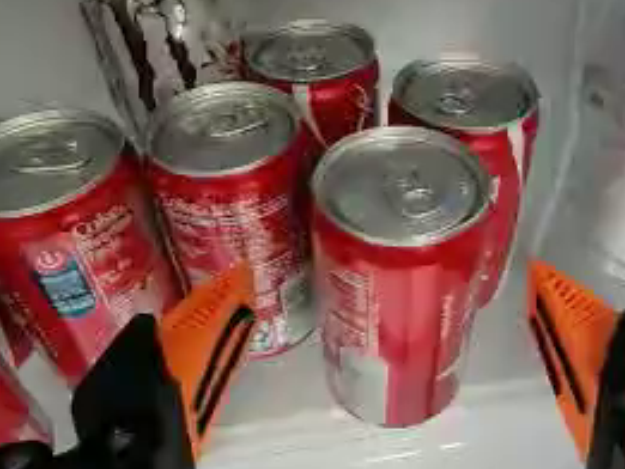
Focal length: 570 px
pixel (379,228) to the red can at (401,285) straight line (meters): 0.018
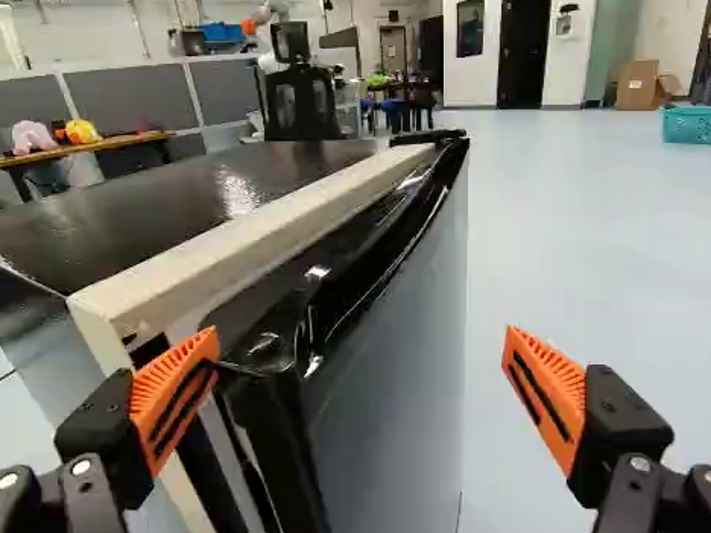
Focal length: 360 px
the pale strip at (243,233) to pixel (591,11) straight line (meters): 7.147
